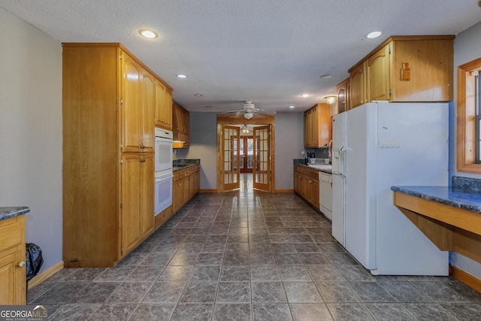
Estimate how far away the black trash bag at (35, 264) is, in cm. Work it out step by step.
Edges: (28, 242), (29, 281)
Physical size ≈ 30.3 cm
Size in the image = √((29 - 28)² + (281 - 242)²) = 39 px
Focal length ≈ 220 px
Depth = focal length · physical size / size in the image = 220 · 30.3 / 39 = 170.9 cm
